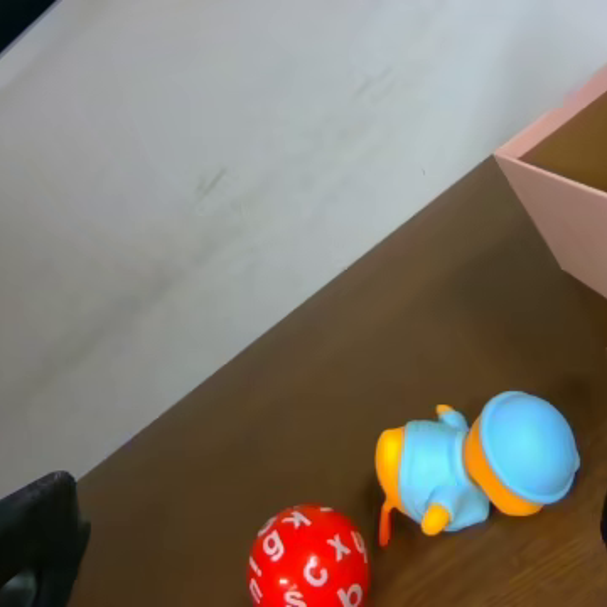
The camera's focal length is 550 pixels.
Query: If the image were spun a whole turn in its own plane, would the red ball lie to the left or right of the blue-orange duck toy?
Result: left
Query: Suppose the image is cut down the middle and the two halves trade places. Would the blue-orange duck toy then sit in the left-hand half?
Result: yes
